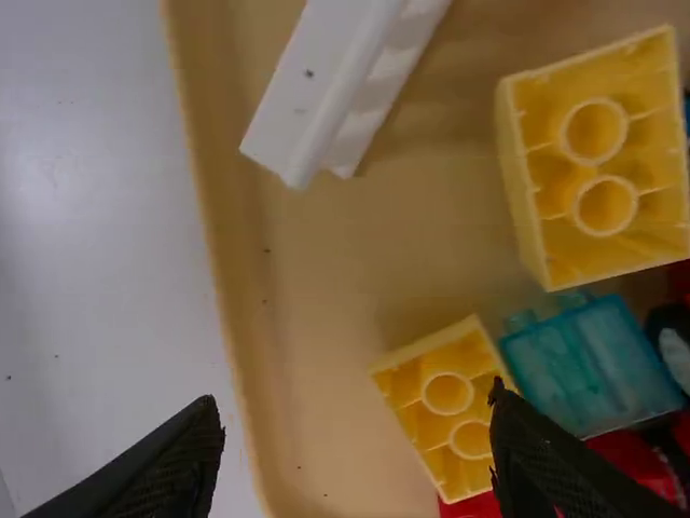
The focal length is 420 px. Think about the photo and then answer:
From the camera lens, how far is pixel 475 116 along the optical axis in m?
0.109

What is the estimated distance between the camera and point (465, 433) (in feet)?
0.374

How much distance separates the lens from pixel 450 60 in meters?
0.106

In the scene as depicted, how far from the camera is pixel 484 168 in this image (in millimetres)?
113

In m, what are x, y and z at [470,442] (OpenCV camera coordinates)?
(0.032, 0.049, 0.114)

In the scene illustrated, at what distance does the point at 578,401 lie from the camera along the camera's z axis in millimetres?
115

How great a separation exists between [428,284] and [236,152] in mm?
66

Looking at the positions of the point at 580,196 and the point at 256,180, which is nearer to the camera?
the point at 580,196

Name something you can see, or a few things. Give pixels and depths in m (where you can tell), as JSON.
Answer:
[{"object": "larger yellow block", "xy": [604, 151], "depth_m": 0.088}, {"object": "small yellow plastic block", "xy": [444, 400], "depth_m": 0.111}, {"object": "clear teal block", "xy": [592, 366]}]

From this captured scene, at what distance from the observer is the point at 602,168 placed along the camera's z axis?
9.0 cm

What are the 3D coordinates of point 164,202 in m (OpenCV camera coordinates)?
(-0.057, -0.018, 0.126)

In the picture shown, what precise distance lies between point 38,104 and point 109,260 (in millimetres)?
49

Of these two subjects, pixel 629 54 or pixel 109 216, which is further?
pixel 109 216

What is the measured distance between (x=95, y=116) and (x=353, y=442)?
0.427 ft

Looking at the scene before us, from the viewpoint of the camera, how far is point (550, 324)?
113 millimetres

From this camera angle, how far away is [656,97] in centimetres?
8.4

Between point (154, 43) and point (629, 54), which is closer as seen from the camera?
point (629, 54)
